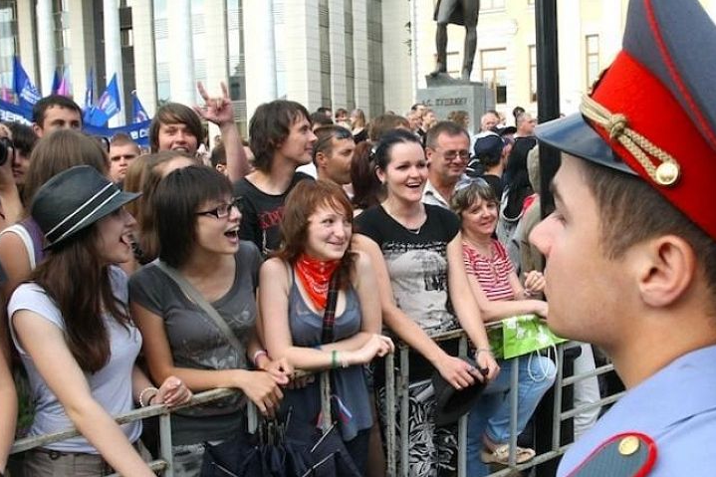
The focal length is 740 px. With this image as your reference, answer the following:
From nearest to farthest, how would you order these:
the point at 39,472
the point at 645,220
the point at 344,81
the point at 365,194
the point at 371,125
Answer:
the point at 645,220 → the point at 39,472 → the point at 365,194 → the point at 371,125 → the point at 344,81

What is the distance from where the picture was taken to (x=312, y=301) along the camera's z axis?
3.06 metres

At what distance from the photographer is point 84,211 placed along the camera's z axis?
260cm

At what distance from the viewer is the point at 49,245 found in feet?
8.81

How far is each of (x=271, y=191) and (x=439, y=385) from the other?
1.56 m

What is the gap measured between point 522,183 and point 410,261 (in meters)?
4.07

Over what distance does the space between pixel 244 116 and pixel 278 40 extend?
394 centimetres

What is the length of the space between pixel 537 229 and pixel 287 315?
198 cm

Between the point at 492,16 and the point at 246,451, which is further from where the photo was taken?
the point at 492,16

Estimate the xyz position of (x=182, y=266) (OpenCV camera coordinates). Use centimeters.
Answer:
(-66, 11, 295)

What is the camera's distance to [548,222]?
1132mm

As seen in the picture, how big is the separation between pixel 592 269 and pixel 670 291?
0.11 meters

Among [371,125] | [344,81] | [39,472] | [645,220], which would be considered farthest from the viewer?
[344,81]

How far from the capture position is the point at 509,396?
3.56 meters

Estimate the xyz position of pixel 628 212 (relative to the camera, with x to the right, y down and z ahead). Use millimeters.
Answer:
(360, -35, 956)

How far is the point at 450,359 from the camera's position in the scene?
10.4 ft

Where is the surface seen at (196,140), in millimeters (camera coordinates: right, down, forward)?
(-977, -600, 4706)

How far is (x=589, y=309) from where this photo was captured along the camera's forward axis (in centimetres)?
102

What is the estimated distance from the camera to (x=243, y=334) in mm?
2993

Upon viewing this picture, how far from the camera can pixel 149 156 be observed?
3679 millimetres

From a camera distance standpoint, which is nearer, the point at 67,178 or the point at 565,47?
the point at 67,178

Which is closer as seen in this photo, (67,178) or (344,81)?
(67,178)

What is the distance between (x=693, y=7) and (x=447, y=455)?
9.19 ft
